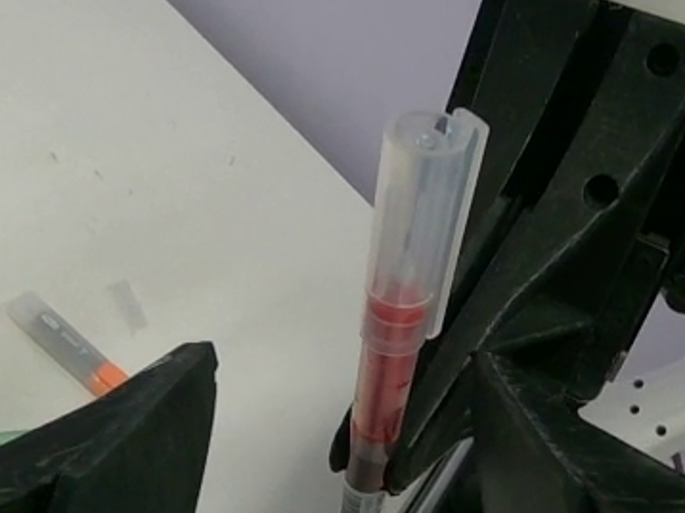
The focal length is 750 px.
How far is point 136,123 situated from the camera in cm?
70.2

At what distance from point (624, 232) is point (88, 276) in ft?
1.501

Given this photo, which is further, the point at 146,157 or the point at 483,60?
the point at 146,157

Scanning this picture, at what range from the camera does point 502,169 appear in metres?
0.177

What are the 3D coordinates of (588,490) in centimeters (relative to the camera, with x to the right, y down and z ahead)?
(2.6, 2.5, 7.8)

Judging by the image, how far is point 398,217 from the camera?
0.104m

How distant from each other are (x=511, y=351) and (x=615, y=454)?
8.2 cm

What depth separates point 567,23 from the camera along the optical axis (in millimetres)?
181

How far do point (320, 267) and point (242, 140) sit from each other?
162 mm

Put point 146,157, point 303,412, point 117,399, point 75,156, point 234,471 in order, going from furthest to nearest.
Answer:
1. point 146,157
2. point 75,156
3. point 303,412
4. point 234,471
5. point 117,399

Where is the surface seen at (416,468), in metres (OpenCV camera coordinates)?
(0.015, 0.043, 0.151)

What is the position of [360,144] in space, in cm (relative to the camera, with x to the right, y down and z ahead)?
(2.1, -12.6, 85.8)

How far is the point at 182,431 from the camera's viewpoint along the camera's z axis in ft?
0.410

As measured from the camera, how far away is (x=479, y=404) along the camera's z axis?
139 millimetres

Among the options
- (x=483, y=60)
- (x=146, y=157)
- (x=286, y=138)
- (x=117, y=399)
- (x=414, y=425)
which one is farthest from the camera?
(x=286, y=138)

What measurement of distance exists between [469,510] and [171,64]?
530mm

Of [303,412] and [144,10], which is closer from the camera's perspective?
[303,412]

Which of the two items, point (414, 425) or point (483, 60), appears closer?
point (414, 425)

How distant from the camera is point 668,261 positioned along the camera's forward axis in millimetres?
198

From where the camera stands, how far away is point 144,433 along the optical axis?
0.104 metres

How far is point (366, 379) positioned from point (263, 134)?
0.696 meters

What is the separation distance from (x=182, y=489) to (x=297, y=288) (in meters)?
0.555

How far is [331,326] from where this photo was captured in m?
0.675
